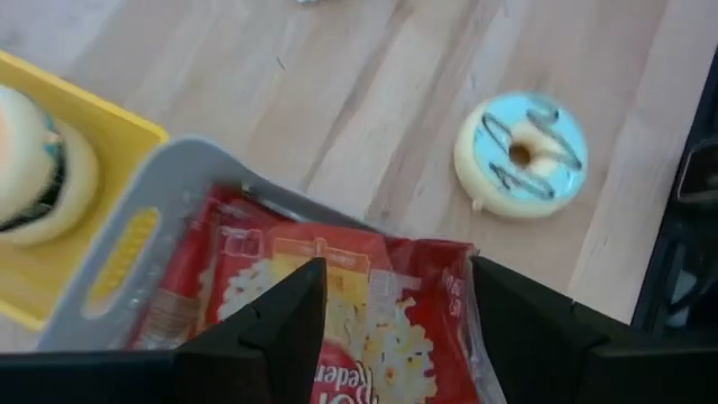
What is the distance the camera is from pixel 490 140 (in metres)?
0.221

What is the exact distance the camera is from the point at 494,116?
225mm

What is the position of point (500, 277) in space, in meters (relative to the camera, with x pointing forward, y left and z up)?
(0.087, -0.033, -0.017)

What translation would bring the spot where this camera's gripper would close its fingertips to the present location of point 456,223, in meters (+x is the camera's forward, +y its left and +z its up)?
(0.131, -0.052, 0.007)

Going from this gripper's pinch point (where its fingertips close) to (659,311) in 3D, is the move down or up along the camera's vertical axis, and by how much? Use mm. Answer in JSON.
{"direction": "down", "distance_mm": 48}

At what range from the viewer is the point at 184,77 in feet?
0.862

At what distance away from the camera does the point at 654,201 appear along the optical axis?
0.795ft

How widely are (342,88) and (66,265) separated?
0.214 meters

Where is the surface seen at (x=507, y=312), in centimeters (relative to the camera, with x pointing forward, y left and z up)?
(8.1, -3.3, -2.4)

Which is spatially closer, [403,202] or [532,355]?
[532,355]

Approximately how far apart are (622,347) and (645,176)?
0.248 meters

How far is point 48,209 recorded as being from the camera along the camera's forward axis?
8.16 inches

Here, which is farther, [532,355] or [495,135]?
[495,135]

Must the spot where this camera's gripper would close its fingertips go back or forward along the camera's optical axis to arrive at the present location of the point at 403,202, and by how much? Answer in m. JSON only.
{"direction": "forward", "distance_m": 0.134}

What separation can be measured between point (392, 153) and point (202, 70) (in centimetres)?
15.1

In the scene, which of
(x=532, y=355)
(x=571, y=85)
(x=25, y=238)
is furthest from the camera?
(x=571, y=85)

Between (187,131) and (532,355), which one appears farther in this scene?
(187,131)

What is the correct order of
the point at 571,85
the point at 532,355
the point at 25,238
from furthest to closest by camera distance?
the point at 571,85 → the point at 25,238 → the point at 532,355

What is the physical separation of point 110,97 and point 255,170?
12.2 centimetres

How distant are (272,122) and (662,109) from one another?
0.276m

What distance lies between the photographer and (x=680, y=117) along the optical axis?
0.831 feet

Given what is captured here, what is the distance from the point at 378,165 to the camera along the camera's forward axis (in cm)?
24.9

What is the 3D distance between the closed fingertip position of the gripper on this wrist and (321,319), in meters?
0.028

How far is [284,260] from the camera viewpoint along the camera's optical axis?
0.170m

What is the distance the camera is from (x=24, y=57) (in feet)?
0.877

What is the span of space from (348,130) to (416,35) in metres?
0.090

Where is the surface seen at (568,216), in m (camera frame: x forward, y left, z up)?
(0.241, -0.137, -0.007)
